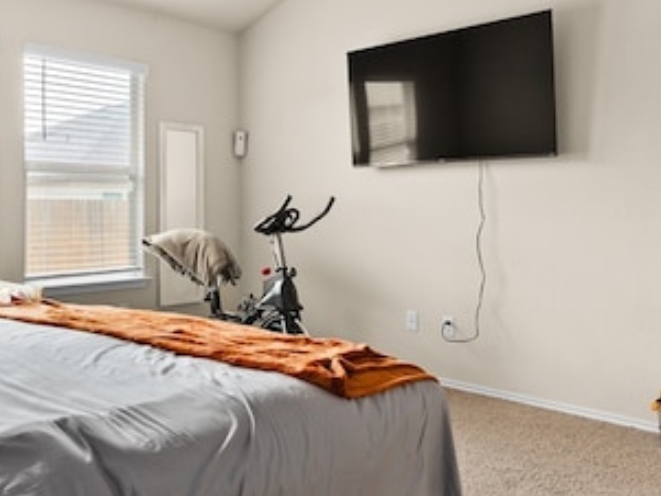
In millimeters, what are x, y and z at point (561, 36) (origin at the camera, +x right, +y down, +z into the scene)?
(1216, -1150, 3682)

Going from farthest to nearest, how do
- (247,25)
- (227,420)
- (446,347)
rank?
(247,25) → (446,347) → (227,420)

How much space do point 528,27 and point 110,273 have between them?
10.0 ft

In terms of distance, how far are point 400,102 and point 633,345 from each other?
6.12ft

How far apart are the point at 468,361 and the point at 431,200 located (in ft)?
3.26

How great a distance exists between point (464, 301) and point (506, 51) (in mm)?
1462

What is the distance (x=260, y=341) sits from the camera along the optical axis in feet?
7.20

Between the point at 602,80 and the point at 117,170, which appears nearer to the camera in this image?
the point at 602,80

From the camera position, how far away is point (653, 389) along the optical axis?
3524 mm

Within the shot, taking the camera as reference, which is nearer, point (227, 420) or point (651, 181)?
point (227, 420)

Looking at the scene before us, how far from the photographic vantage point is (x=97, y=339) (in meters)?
2.22

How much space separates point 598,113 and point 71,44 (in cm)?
320

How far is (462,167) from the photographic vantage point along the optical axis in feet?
13.3

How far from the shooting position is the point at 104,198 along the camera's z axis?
441 cm

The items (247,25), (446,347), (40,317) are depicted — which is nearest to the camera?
(40,317)

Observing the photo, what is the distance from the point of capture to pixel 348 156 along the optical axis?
4578mm

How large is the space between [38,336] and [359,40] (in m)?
3.07

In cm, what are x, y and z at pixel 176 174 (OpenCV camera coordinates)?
(-117, -56, 478)

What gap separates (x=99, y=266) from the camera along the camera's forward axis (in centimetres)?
440

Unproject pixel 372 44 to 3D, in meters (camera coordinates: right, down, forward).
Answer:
(0.26, -1.36, 4.38)

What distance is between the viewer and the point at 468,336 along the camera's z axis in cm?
410

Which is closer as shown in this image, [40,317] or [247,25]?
[40,317]

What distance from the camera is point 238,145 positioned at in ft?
16.9
